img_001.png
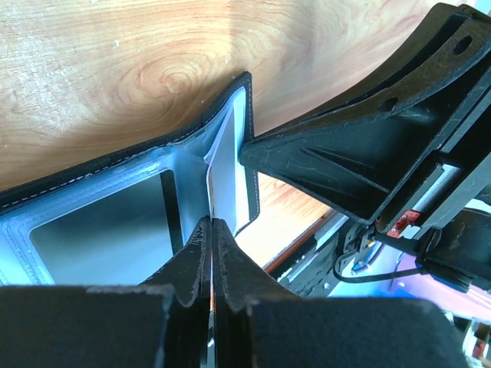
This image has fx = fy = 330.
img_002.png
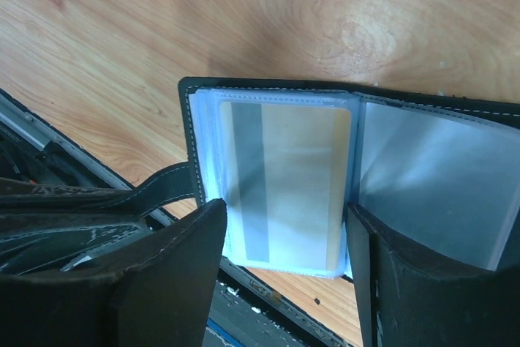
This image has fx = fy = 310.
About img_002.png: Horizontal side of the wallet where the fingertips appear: left
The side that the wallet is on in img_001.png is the left.
